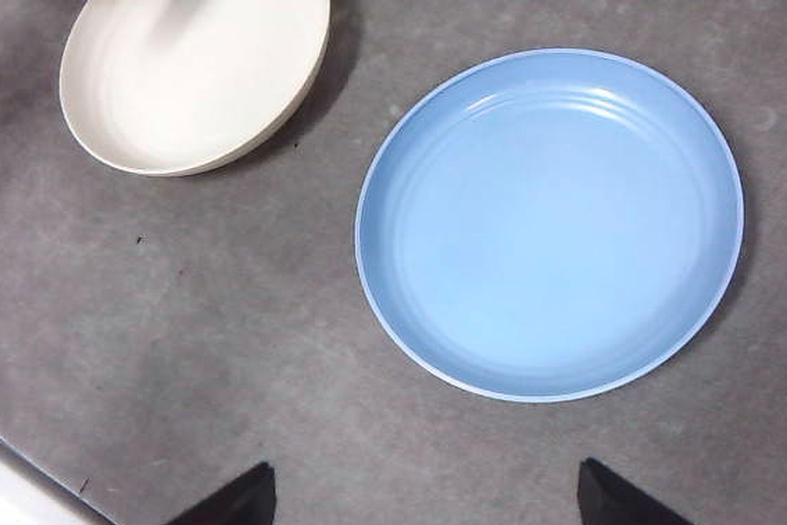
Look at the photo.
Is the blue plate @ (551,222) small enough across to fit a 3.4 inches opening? Nope
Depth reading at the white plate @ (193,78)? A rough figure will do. Roughly 17 inches
